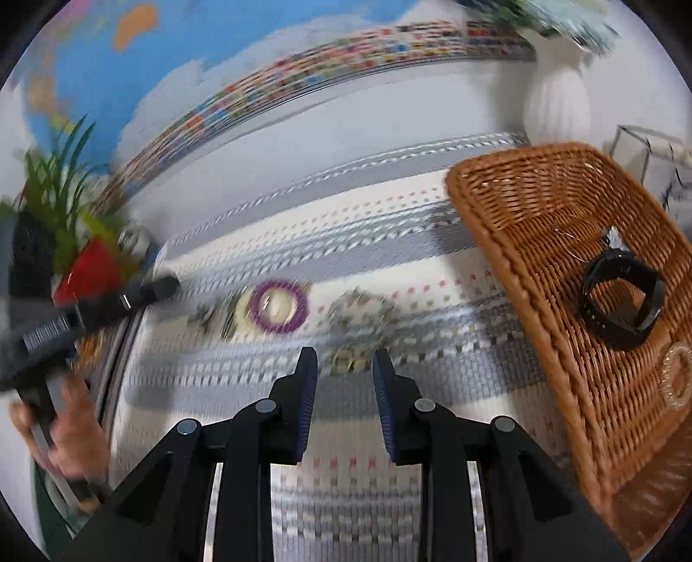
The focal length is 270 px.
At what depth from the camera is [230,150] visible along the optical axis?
327mm

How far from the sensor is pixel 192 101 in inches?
10.05

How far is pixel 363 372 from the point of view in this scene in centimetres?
18.4

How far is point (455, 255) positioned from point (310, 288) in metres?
0.13

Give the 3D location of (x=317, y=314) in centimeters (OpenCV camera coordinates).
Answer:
(-2.4, 2.3, 22.8)

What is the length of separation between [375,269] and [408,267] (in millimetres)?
30

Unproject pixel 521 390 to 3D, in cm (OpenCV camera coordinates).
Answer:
(11.4, 6.6, 13.4)

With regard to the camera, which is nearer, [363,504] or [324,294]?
[363,504]

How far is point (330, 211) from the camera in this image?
301 mm

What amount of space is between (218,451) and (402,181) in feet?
1.00

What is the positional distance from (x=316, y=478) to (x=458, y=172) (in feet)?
0.79

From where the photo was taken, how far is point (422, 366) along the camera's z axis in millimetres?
171

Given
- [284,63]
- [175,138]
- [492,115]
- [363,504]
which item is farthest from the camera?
[175,138]

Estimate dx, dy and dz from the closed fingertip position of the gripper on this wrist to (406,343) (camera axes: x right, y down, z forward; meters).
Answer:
(0.043, 0.004, 0.055)

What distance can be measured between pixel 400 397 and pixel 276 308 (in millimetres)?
175

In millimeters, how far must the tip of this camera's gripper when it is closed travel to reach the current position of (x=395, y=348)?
67

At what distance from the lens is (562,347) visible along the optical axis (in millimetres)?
85

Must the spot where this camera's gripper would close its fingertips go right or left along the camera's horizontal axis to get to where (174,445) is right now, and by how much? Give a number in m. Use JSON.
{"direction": "left", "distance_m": 0.051}

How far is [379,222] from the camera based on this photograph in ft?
0.87

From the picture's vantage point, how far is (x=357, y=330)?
0.672 feet

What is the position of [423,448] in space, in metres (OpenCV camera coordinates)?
(0.023, 0.047, 0.065)

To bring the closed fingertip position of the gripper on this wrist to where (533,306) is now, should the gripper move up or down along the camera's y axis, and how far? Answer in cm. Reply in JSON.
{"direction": "up", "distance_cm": 2.7}

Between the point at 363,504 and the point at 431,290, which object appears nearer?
the point at 363,504

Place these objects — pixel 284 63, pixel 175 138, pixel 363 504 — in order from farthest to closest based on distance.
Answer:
pixel 175 138
pixel 284 63
pixel 363 504

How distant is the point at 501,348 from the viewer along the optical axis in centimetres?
15.6

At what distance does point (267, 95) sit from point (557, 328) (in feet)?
1.23

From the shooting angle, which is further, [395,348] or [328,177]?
[328,177]
